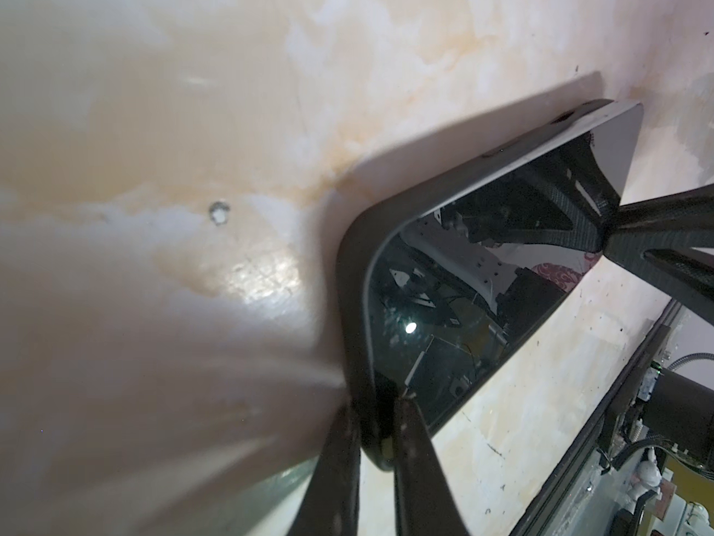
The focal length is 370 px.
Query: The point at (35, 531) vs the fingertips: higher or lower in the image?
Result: lower
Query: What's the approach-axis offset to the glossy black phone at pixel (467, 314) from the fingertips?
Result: 2.3 cm
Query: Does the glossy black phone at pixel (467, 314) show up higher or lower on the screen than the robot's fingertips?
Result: higher
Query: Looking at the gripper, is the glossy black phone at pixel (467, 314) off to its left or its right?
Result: right
